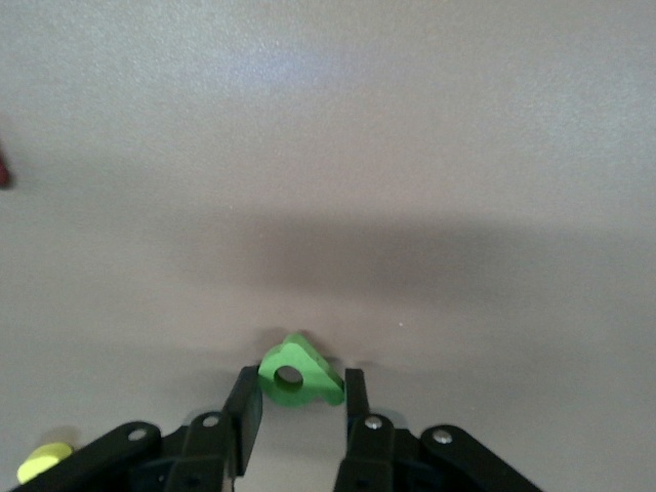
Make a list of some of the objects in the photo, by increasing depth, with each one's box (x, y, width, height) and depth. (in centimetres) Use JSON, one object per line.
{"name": "red object", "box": [0, 155, 11, 33], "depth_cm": 14.4}
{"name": "yellow object", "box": [16, 443, 57, 41], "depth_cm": 16.2}

